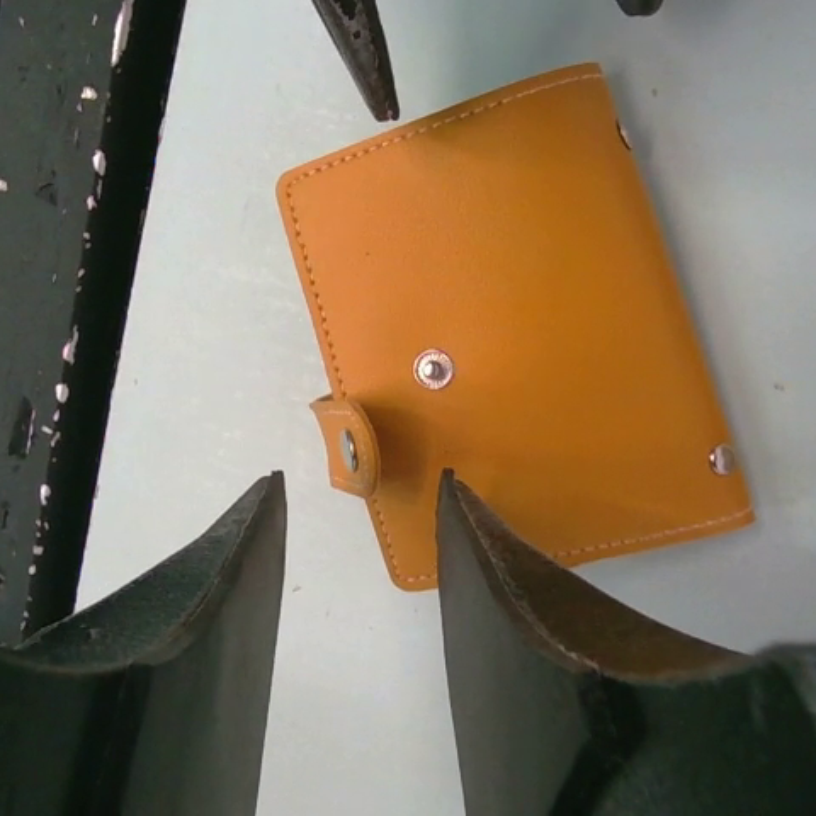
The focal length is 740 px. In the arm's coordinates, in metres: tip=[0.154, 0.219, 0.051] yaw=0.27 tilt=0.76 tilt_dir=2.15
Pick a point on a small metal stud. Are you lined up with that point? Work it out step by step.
Small metal stud: pixel (432, 364)
Where the gripper would land, going straight down: (371, 478)
Offset right in the picture ≈ 0.011 m
Offset up in the picture ≈ 0.023 m
Picture right, in the arm's axes = (cos(yaw), sin(yaw)) = (cos(0.27), sin(0.27)) = (0.964, 0.267)
Picture up, in the arm's axes = (-sin(yaw), cos(yaw)) = (-0.267, 0.964)
Move = offset right × picture right + offset up × picture up = 0.011 × (0.964, 0.267) + 0.023 × (-0.267, 0.964) = (0.004, 0.025) m
New position = tip + move = (0.154, 0.219) + (0.004, 0.025) = (0.158, 0.244) m
Length of the move = √(0.004² + 0.025²) = 0.025 m
Lined up (within 0.02 m)? 0.025 ≥ 0.02, so no
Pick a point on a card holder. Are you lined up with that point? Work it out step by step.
Card holder: pixel (512, 356)
Where the gripper would land, going straight down: (371, 478)
Offset right in the picture ≈ 0.028 m
Offset up in the picture ≈ 0.026 m
Picture right, in the arm's axes = (cos(yaw), sin(yaw)) = (cos(0.27), sin(0.27)) = (0.964, 0.267)
Picture up, in the arm's axes = (-sin(yaw), cos(yaw)) = (-0.267, 0.964)
Move = offset right × picture right + offset up × picture up = 0.028 × (0.964, 0.267) + 0.026 × (-0.267, 0.964) = (0.020, 0.033) m
New position = tip + move = (0.154, 0.219) + (0.020, 0.033) = (0.174, 0.252) m
Length of the move = √(0.020² + 0.033²) = 0.039 m
Lined up (within 0.02 m)? 0.039 ≥ 0.02, so no
